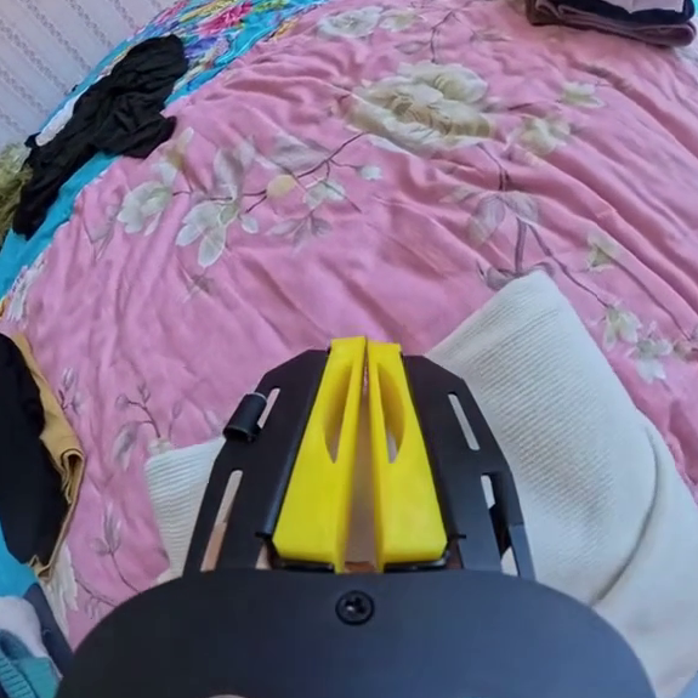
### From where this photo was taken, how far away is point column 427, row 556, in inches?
2.4 inches

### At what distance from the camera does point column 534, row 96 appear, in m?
0.310 metres

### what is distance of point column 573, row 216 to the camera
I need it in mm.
266 millimetres

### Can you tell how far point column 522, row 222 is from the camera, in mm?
277 millimetres

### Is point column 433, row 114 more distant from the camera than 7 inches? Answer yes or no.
yes

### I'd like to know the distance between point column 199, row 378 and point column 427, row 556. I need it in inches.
12.1 inches

